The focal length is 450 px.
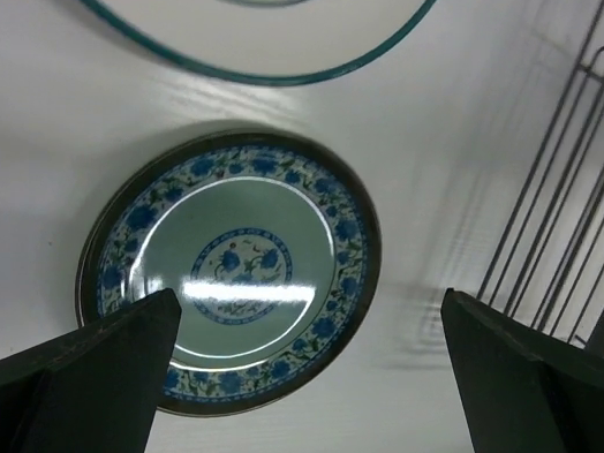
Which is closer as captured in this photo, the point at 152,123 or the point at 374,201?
the point at 152,123

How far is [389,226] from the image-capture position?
0.865ft

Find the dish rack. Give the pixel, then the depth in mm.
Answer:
(601, 174), 332 mm

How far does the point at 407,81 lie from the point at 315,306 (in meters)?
0.132

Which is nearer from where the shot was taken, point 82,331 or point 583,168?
point 82,331

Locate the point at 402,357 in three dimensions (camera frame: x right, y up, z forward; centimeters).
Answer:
(7.0, -9.1, 30.6)

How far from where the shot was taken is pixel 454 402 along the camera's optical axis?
0.350 metres

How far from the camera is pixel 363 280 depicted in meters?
0.253

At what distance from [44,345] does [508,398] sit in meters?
0.099

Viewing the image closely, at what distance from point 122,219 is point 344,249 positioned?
11.3cm

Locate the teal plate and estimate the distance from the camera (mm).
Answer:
(233, 266), 227 mm

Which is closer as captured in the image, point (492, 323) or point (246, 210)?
point (492, 323)

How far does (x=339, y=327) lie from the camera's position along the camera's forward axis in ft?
0.847

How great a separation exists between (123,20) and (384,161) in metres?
0.140

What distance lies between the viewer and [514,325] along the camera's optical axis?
10.3cm

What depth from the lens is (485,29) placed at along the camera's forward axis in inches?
9.75

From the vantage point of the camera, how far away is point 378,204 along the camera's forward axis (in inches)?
10.05

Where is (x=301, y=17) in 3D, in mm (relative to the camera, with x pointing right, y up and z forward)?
(0, 92, 202)

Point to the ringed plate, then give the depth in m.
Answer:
[279,38], 0.200 m

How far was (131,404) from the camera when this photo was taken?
0.115 meters
